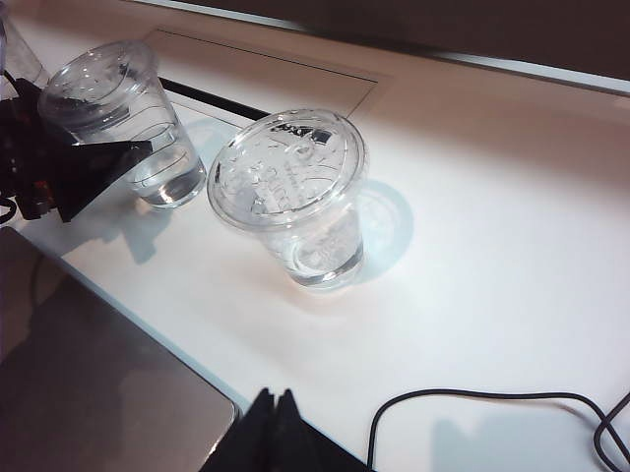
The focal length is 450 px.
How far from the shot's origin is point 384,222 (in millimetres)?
351

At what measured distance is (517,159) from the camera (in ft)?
1.161

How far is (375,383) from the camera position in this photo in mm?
281

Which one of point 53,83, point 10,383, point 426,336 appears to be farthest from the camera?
point 53,83

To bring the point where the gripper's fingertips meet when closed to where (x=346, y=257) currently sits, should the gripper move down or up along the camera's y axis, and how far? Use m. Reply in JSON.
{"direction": "up", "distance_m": 0.022}

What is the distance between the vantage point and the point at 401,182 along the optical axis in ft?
1.213

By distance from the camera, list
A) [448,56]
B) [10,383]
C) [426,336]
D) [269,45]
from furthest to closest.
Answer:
[269,45]
[448,56]
[10,383]
[426,336]

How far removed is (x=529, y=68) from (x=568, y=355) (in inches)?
10.49

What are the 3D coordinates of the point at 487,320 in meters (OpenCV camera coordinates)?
(0.107, 0.055, 0.287)

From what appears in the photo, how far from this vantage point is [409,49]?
46.3 cm

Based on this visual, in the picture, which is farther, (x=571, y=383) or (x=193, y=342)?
(x=193, y=342)

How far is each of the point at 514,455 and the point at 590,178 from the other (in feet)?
0.668

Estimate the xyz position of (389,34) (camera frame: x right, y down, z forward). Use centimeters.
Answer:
(6.9, -20.2, 45.3)

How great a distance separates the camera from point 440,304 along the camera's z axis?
30.0 cm

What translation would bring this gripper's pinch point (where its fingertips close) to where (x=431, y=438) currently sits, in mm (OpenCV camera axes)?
(72, 79, 160)

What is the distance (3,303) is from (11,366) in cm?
6.7

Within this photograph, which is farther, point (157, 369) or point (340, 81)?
point (340, 81)

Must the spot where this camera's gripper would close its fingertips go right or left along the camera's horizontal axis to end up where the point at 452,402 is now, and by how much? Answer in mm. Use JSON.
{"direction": "right", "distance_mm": 86}

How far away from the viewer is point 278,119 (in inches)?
11.18

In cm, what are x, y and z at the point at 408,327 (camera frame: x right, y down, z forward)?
(5.8, 6.2, 29.7)

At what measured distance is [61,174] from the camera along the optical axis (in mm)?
318

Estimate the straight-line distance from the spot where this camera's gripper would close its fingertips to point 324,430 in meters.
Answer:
0.195

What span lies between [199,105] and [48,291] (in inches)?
9.93

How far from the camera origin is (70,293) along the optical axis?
36.3cm

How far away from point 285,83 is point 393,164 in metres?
0.181

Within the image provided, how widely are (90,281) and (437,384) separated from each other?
0.301 m

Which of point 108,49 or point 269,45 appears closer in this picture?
point 108,49
